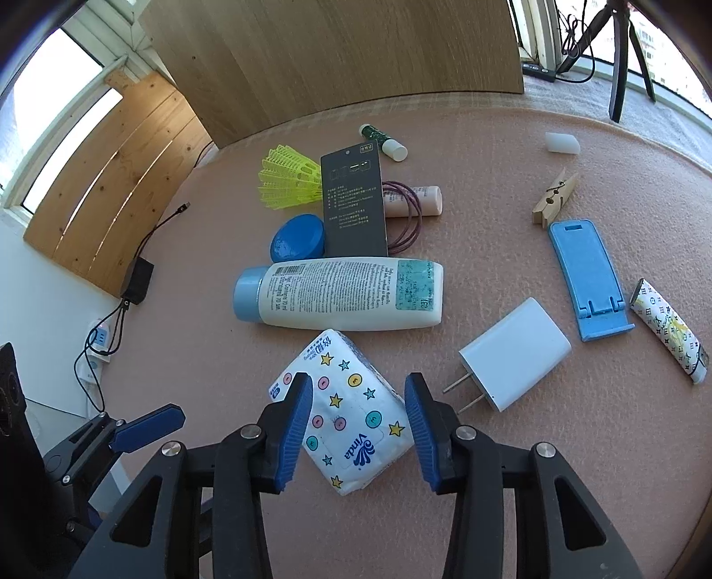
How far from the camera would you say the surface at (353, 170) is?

Depth: 0.185 m.

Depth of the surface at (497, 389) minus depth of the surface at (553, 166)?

I'd say -0.048 m.

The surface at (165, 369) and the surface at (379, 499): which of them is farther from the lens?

The surface at (165, 369) lies farther out.

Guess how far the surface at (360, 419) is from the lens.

0.118 m, roughly.

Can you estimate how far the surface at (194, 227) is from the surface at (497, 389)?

That's roughly 0.401 m.

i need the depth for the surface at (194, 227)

Depth: 0.332 m.

